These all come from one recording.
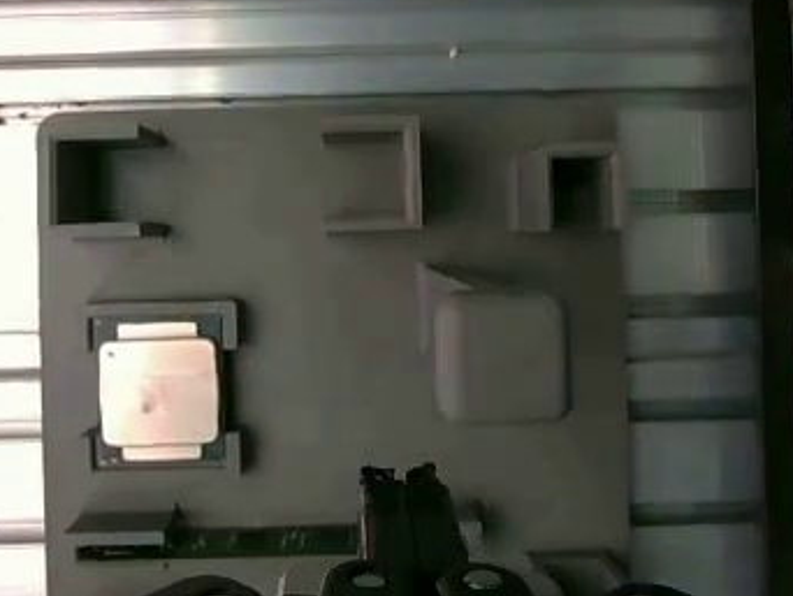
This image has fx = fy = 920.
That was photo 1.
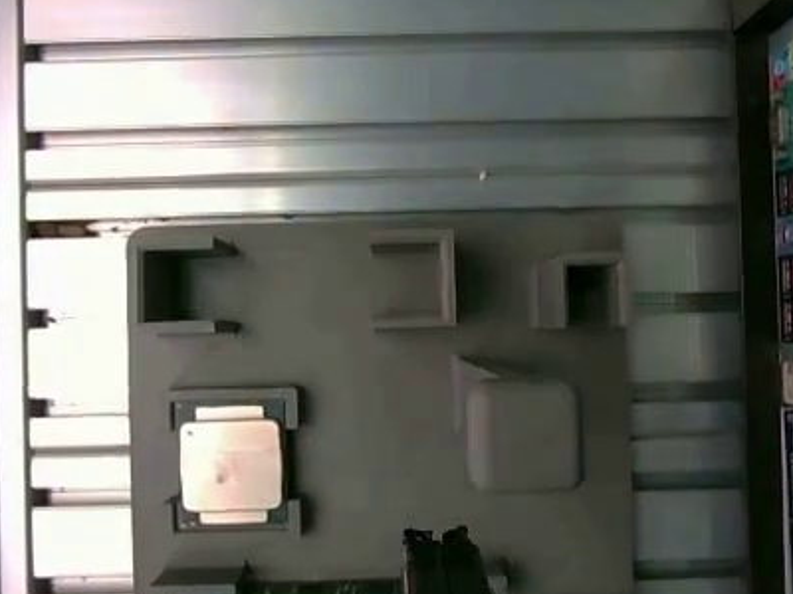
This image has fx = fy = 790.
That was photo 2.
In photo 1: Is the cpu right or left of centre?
Left.
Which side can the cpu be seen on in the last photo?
Left.
